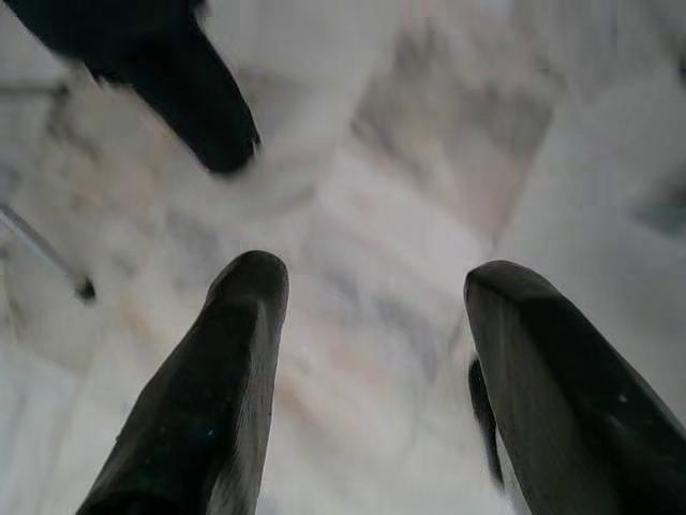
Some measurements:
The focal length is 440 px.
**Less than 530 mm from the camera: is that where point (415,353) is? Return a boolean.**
false

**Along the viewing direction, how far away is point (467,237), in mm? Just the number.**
679

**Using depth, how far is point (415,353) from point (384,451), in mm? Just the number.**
150

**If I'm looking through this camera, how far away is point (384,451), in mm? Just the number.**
642

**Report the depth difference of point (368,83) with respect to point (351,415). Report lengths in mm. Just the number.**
120

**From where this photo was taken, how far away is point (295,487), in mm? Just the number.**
653

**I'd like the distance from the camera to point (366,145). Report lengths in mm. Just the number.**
750

